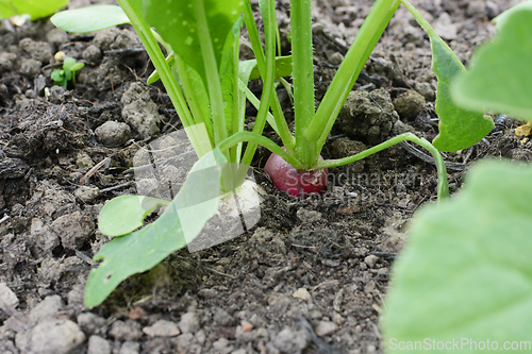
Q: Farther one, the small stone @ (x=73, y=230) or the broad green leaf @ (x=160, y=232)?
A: small stone
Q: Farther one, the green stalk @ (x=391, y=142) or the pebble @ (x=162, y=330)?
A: green stalk
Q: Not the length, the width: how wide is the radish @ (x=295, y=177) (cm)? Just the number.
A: 2.8
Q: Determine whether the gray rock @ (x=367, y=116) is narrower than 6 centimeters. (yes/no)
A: Yes.
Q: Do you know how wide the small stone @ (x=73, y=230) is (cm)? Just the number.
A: 1.5
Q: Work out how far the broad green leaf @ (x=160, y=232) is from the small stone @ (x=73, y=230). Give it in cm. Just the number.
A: 5.2
